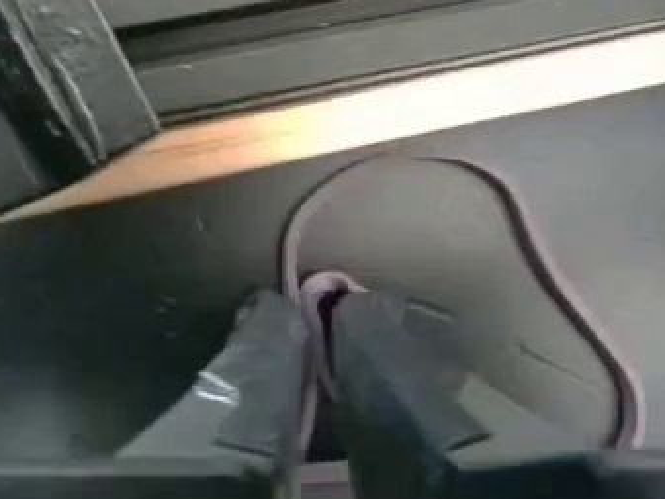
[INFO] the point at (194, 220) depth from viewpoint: 3.6 inches
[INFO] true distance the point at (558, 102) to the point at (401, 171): 1.1 inches
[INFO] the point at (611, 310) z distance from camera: 4.3 inches
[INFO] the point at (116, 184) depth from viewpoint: 3.4 inches
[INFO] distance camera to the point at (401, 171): 3.9 inches
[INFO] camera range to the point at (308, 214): 3.8 inches
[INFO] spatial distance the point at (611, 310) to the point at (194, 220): 2.7 inches
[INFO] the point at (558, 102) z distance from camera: 4.0 inches
